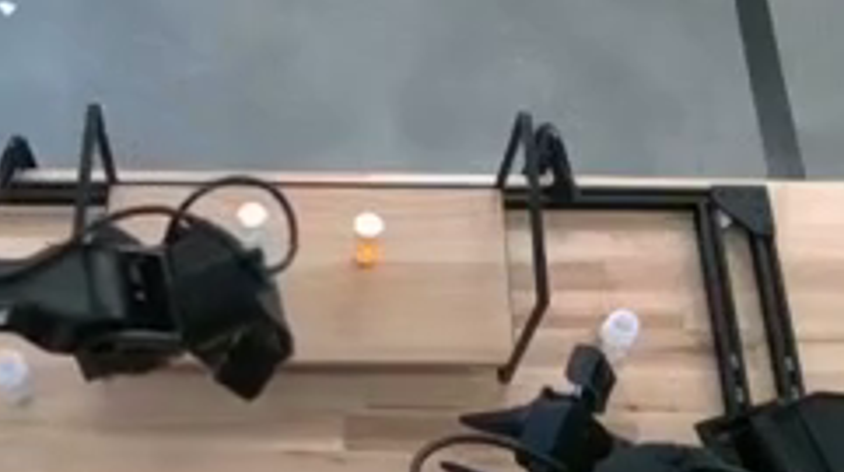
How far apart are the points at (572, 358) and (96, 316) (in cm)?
34.1
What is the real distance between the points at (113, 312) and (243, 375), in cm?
19.4
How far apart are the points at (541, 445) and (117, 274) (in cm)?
31.0
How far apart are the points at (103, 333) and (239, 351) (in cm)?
18.9
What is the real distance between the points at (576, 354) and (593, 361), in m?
0.01
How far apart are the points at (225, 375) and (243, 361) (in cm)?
1.9
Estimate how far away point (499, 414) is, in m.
0.84
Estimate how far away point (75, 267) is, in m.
0.77
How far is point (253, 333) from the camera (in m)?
0.92
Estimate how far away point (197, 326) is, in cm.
81.3
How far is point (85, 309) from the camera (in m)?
0.75
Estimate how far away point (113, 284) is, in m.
0.77
